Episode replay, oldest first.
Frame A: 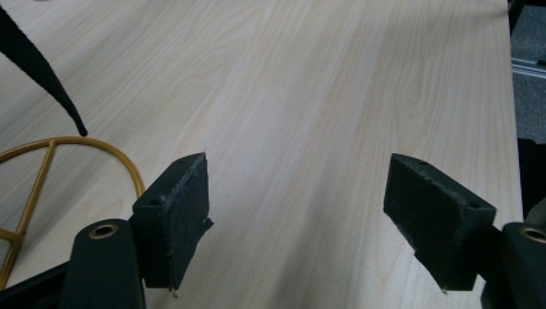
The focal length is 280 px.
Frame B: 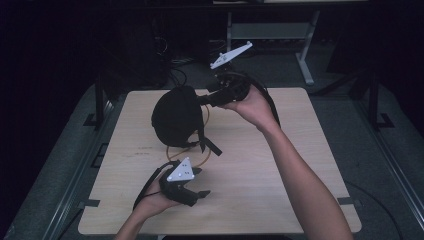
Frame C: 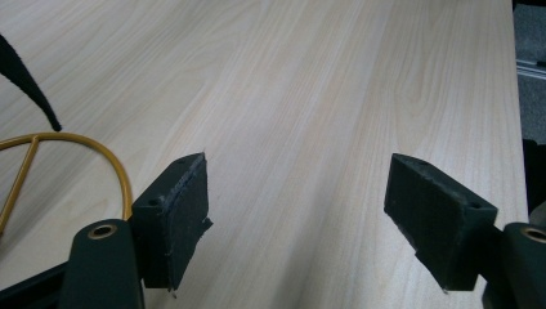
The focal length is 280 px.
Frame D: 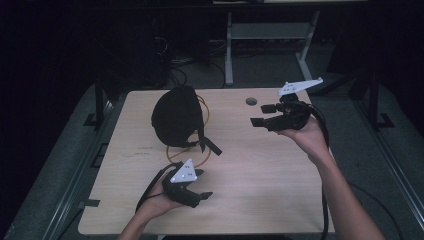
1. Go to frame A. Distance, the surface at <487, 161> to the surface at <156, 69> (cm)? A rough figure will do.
27 cm
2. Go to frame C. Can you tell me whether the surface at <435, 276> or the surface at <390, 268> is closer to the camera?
the surface at <435, 276>
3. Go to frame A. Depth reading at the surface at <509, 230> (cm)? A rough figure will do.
7 cm
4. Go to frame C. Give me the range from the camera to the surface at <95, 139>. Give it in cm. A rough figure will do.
20 cm
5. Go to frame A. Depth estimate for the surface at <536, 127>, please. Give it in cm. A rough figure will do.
104 cm
